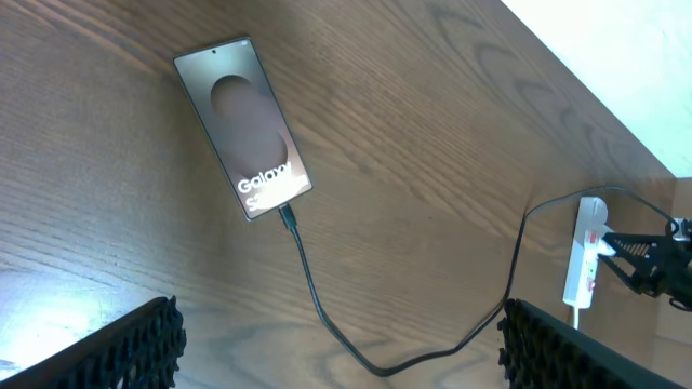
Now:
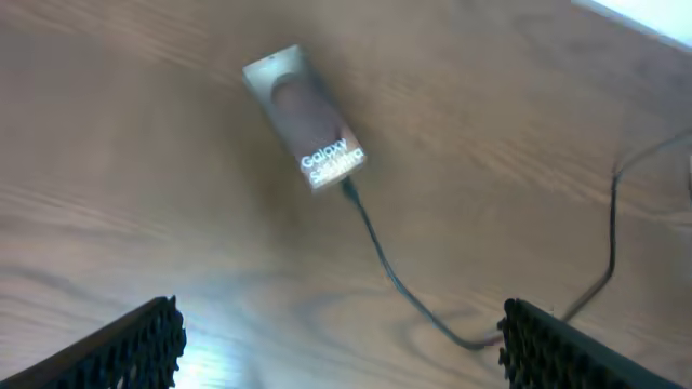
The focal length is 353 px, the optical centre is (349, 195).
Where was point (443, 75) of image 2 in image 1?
[399, 98]
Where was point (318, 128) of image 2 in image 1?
[261, 144]
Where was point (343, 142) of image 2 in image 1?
[287, 166]
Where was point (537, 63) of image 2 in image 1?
[485, 97]
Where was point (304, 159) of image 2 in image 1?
[241, 183]
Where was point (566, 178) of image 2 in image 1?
[487, 214]
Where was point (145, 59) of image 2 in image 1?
[31, 21]
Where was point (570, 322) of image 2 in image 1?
[467, 344]
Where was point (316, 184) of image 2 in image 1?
[251, 212]
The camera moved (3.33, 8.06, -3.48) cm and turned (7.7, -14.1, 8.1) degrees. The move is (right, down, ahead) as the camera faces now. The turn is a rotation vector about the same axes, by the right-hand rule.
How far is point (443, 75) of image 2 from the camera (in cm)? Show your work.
Match in image 1: (399, 98)
Lens distortion: small
Corrected for the turn = (399, 98) rotated by (-7.7, 14.1, -8.1) degrees = (478, 131)
Disparity in y = 131 - 75 = 56 px
Pixels from centre = 131 - 195 = -64 px
Depth = (focal length · move down - pixels from centre · move ahead) / disparity = (353 · 8.06 - (-64) · (-3.48)) / 56 = (2845.18 - 222.72) / 56 = 2622.46 / 56 = 46.8 cm
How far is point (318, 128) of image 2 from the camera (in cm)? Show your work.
Match in image 1: (261, 144)
Lens distortion: small
Corrected for the turn = (261, 144) rotated by (-7.7, 14.1, -8.1) degrees = (347, 199)
Disparity in y = 199 - 128 = 71 px
Pixels from centre = 199 - 195 = 4 px
Depth = (focal length · move down - pixels from centre · move ahead) / disparity = (353 · 8.06 - 4 · (-3.48)) / 71 = (2845.18 - (-13.92)) / 71 = 2859.1 / 71 = 40.3 cm
